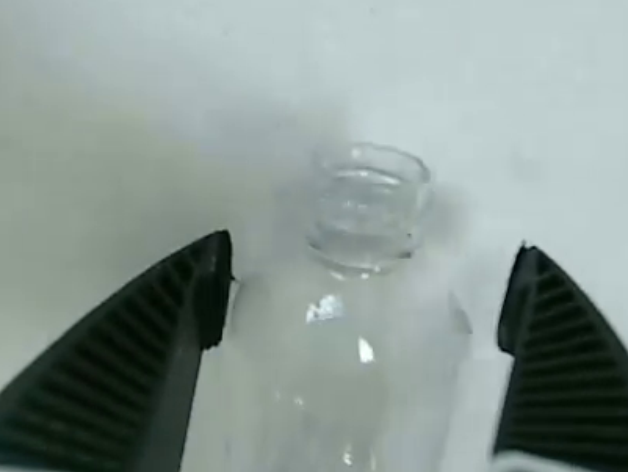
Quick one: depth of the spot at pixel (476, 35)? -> 122 mm.
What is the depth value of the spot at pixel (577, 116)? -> 129 mm.
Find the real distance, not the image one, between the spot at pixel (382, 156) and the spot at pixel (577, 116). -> 36 mm.
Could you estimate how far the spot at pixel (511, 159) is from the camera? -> 132 mm.
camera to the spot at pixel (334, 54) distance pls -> 122 mm.
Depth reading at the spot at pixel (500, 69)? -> 125 mm.
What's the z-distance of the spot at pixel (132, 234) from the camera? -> 135 mm.
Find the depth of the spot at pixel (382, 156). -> 131 mm.
